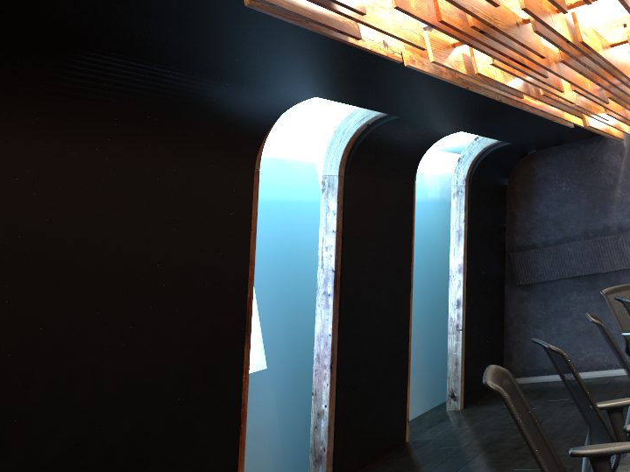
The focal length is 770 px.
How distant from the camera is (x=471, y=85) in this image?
572 centimetres

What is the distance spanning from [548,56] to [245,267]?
2709 mm

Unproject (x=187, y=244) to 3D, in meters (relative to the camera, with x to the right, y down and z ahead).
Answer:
(-0.87, 0.06, 5.28)

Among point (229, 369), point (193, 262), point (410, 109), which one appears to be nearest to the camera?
point (193, 262)

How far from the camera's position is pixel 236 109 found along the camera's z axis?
5275 millimetres

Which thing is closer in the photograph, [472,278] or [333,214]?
[333,214]

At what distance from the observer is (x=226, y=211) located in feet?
18.4

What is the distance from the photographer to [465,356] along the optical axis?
10.1 metres

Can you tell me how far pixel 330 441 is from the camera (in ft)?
23.9

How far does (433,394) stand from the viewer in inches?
419

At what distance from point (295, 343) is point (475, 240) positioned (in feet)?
10.7

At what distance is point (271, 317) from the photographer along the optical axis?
25.7 feet

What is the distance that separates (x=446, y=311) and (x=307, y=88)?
6.92m

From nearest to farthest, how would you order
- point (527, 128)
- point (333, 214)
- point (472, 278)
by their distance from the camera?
point (333, 214)
point (527, 128)
point (472, 278)

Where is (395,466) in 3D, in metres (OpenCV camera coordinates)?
(0.73, 2.09, 7.69)

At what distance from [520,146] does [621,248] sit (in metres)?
1.91

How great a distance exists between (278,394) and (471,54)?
3946 millimetres

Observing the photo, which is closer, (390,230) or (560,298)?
(390,230)

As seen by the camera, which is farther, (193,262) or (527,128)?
(527,128)

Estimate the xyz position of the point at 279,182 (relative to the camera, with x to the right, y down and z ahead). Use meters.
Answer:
(-0.39, -0.58, 8.42)

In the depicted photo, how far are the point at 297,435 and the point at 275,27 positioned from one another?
193 inches

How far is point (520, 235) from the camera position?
37.0 feet

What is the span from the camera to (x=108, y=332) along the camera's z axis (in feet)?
15.5
